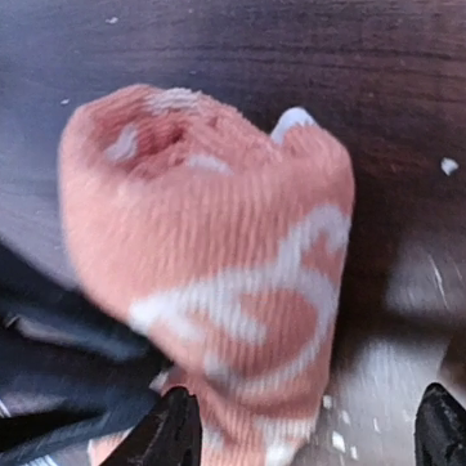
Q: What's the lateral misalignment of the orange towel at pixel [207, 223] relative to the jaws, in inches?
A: left 0.7
